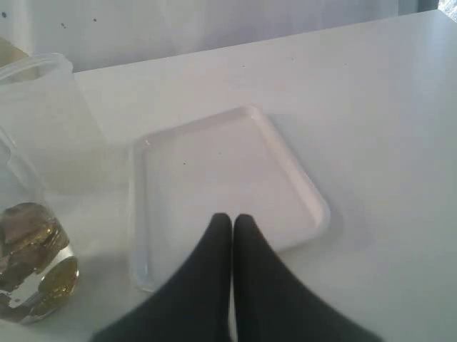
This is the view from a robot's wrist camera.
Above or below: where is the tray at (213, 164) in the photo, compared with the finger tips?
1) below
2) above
2)
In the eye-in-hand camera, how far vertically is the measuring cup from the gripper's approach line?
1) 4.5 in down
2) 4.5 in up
1)
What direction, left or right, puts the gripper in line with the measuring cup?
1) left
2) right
1)
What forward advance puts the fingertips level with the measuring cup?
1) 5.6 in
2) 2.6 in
1)
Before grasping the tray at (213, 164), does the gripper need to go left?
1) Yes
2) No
1)
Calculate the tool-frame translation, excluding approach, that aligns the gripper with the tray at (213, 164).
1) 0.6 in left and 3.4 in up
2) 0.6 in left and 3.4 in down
2)
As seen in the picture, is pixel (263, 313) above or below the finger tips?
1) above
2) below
2)
